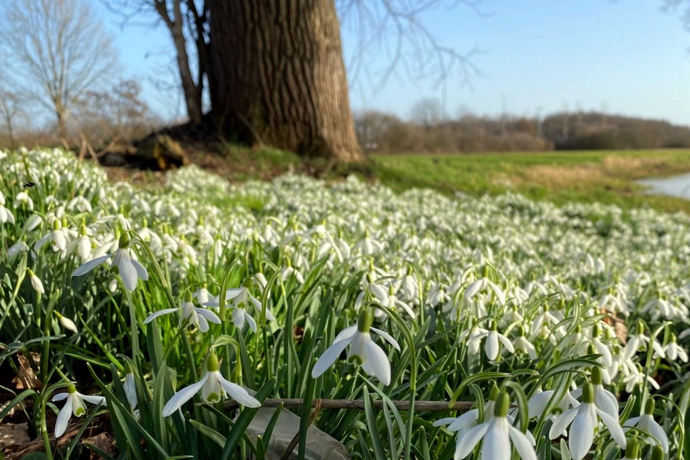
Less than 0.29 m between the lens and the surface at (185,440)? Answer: No
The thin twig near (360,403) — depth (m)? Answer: 0.360
